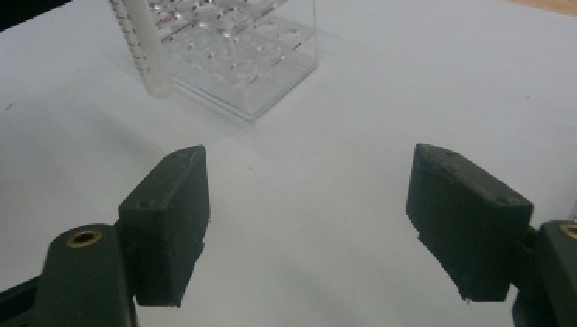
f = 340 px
Distance of point [489, 154] from the lens?
Answer:
Approximately 209 millimeters.
From this vantage point, how far off is point [512, 56]?
Answer:
It's 266 millimeters away.
How far into the scene is point [495, 151], counting from the camera?
Answer:
Close to 210 millimeters.
What's the camera depth reading for point [343, 205]?
Answer:
Its depth is about 195 millimeters.
Can you tell how far point [571, 168] is from the camera?
Answer:
It's 197 millimeters away.
Distance from camera: which is greater, point [233, 62] or point [574, 233]?
Answer:
Point [233, 62], I'd say.
how far is it point [489, 154] to point [512, 56]
Answer:
approx 109 millimeters
